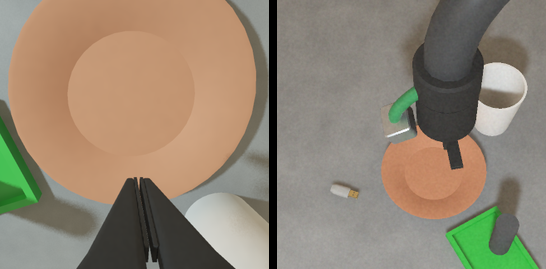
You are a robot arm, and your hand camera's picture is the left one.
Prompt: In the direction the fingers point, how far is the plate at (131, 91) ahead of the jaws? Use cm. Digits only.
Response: 7.5

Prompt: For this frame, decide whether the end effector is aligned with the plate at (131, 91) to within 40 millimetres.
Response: yes

